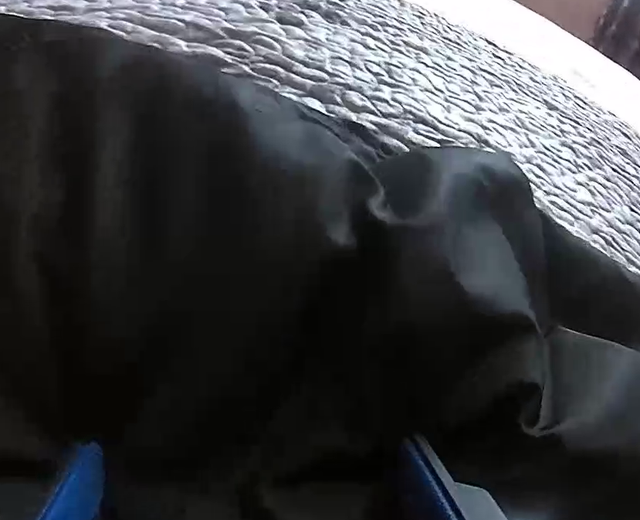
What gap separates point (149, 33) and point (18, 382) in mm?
252

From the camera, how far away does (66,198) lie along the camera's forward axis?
125mm

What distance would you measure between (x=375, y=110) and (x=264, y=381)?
0.690 feet

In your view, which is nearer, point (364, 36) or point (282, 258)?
point (282, 258)

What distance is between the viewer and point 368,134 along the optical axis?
25.9 cm

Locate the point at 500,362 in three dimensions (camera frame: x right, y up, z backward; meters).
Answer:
(0.053, -0.028, -0.128)

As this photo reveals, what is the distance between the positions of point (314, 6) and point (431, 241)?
0.354 m

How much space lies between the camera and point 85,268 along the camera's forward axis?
117 mm

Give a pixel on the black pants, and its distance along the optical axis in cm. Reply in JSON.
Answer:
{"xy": [129, 285], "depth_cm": 12.0}

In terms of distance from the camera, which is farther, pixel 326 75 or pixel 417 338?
pixel 326 75

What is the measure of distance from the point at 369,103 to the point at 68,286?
22.5cm

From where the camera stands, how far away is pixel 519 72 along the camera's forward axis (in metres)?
0.498

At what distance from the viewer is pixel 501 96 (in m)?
0.400

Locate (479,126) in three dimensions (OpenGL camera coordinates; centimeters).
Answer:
(11.9, 9.9, -32.7)

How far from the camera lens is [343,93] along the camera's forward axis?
0.940 feet

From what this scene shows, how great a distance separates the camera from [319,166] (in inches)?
5.98

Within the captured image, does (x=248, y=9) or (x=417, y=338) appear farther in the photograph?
(x=248, y=9)

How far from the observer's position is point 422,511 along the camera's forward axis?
3.80 inches
